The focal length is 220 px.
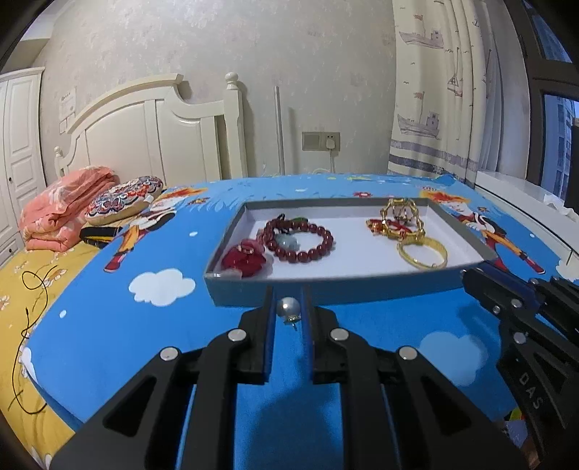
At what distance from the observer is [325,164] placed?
100.1 cm

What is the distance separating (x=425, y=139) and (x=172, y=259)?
81.1 centimetres

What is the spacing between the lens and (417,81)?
0.541m

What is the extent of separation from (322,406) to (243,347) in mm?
77

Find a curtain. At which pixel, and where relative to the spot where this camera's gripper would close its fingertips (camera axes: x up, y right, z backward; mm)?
(434,90), offset (551, 511, -398)

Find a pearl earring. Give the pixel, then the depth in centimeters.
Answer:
(288, 308), 10.8 centimeters

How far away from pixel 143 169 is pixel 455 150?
4.507 ft

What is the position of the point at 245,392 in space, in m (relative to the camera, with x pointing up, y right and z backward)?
(-0.097, -0.027, -0.114)

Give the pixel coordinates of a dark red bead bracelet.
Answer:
(299, 241)

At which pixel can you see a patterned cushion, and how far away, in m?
(123, 197), 0.636 m

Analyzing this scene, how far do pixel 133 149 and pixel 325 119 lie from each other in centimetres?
100.6

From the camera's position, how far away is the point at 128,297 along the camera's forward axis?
189 millimetres

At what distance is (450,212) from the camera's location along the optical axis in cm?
33.6

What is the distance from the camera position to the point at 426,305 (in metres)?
0.164

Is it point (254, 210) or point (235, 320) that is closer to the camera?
point (235, 320)

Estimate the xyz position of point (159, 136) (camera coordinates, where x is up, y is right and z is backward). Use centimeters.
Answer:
(51.0, -65.0, -89.6)

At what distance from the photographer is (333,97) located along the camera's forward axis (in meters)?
0.848

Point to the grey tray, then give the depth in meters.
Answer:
(326, 289), 0.168 meters

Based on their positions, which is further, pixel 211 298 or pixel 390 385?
pixel 211 298

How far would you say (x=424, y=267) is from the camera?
197mm

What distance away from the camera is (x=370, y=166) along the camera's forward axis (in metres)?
0.993

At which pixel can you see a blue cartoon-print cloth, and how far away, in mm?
(109, 307), 173 mm

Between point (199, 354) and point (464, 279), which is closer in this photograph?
point (199, 354)
